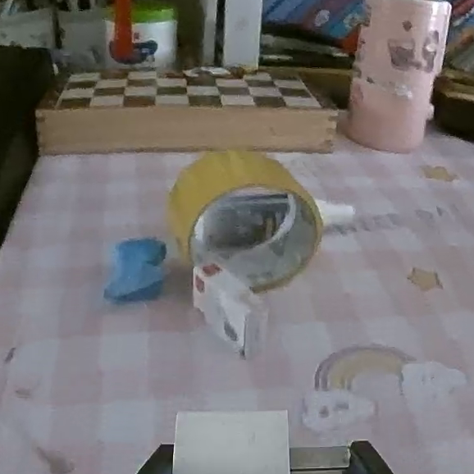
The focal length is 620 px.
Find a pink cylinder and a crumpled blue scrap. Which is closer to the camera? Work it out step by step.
Pink cylinder: pixel (397, 72), depth ≈ 56.1 cm
Crumpled blue scrap: pixel (132, 267), depth ≈ 36.5 cm
Compare the depths: 36.5 < 56.1
Closer to the camera: crumpled blue scrap
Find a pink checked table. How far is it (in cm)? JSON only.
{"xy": [430, 251], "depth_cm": 44.9}
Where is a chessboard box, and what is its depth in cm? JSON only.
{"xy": [185, 111], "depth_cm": 53.6}
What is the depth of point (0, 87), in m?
0.54
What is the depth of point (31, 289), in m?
0.37
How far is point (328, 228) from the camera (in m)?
0.46
